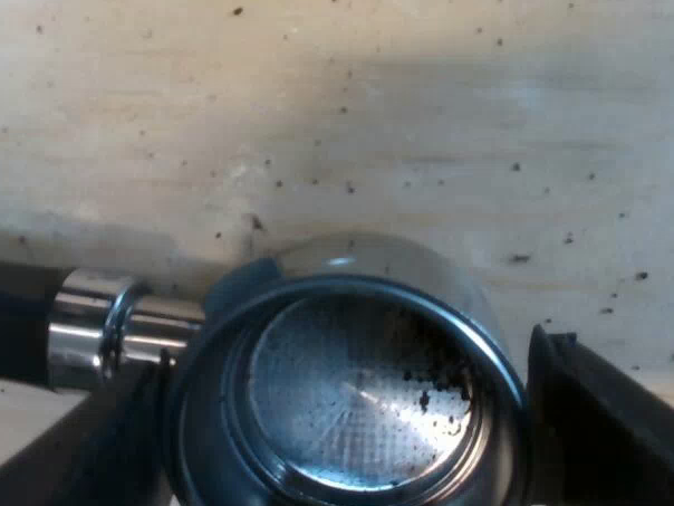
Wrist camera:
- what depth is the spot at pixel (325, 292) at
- 105 millimeters.
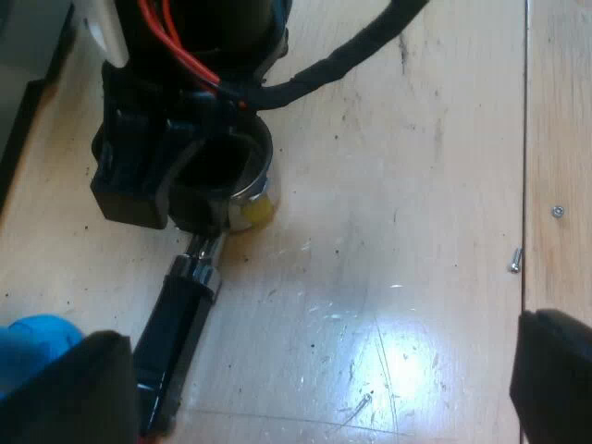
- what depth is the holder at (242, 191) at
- 258 millimeters.
